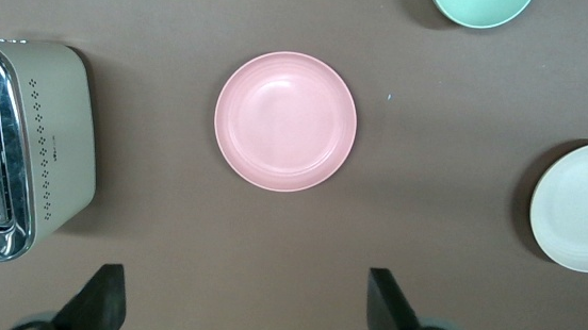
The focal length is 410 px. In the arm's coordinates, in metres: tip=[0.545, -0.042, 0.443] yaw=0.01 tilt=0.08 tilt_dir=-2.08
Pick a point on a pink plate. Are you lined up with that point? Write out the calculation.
Pink plate: pixel (286, 122)
Where the gripper would land: (277, 130)
Gap right in the image ~ 0.013 m
Gap up in the image ~ 0.010 m
Image right, in the arm's axes = (cos(yaw), sin(yaw)) = (cos(0.01), sin(0.01)) = (1.000, 0.010)
Image up, in the arm's axes = (-sin(yaw), cos(yaw)) = (-0.010, 1.000)
Move = gap right * image right + gap up * image up = 0.013 * (1.000, 0.010) + 0.010 * (-0.010, 1.000) = (0.013, 0.010) m
Target = tip + move = (0.545, -0.042) + (0.013, 0.010) = (0.558, -0.032) m
Length of the move = sqrt(0.013**2 + 0.010**2) = 0.016 m
Lined up (within 0.02 m)? 0.016 < 0.02, so yes
